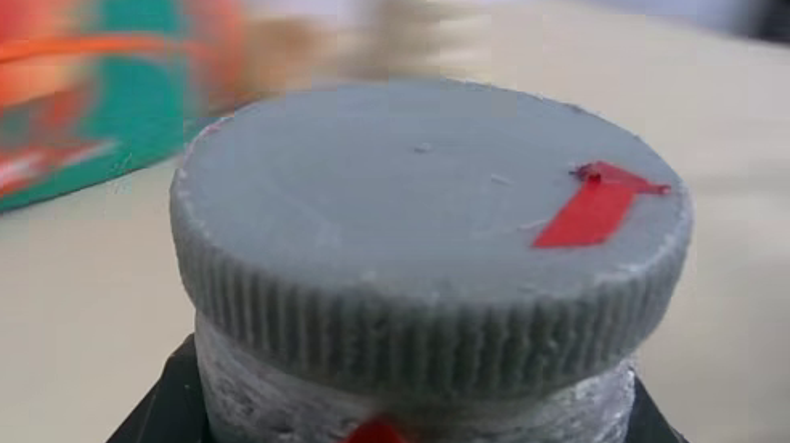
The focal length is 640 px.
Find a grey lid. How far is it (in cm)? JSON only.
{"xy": [357, 223], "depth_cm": 5.5}
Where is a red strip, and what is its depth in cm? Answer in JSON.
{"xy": [591, 215], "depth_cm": 5.6}
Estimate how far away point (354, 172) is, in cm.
6.1
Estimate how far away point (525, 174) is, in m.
0.061
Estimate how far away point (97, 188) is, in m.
0.394
